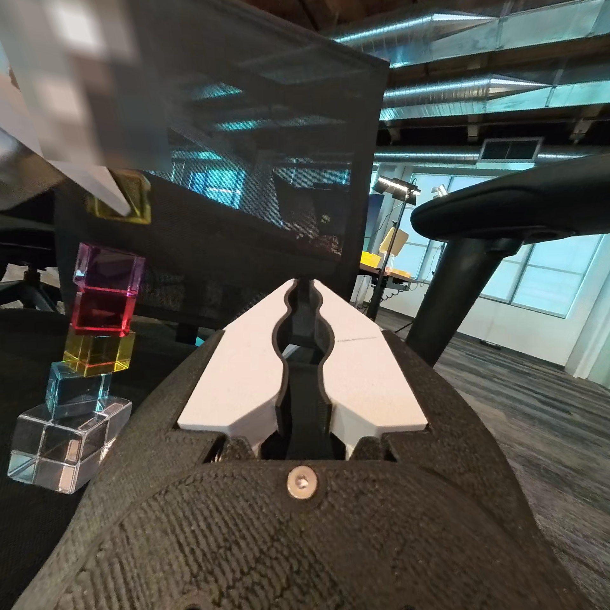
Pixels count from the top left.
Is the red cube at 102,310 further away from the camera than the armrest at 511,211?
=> no
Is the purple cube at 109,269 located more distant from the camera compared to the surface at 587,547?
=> no
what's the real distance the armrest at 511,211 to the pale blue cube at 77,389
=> approximately 313 millimetres
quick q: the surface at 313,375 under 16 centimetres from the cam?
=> no
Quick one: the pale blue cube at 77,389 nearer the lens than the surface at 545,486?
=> yes
